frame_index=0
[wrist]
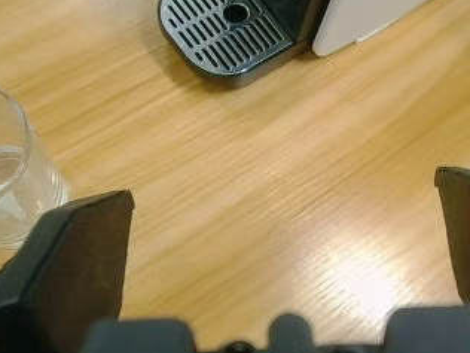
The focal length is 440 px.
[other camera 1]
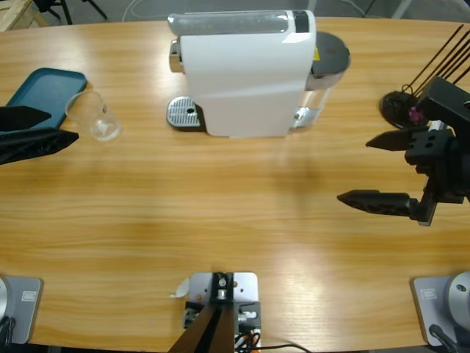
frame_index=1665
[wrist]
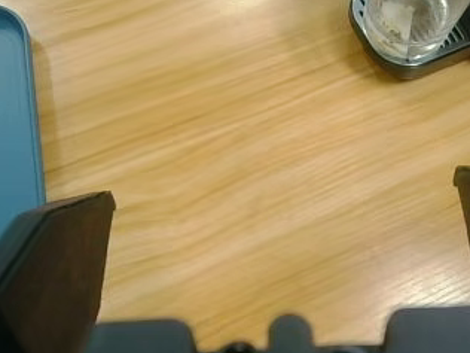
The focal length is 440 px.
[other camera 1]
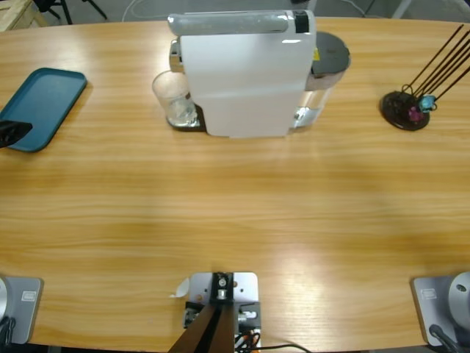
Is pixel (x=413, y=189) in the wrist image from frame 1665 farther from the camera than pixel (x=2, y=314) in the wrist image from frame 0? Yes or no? yes
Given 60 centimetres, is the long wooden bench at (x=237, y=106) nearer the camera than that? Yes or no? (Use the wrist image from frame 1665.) yes
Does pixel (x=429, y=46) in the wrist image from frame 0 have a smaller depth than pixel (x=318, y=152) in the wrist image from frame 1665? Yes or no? no
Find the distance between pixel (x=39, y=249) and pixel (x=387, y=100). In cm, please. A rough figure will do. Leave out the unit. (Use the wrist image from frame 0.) 32
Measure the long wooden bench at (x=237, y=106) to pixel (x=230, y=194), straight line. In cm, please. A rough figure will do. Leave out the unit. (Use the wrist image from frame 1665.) 7
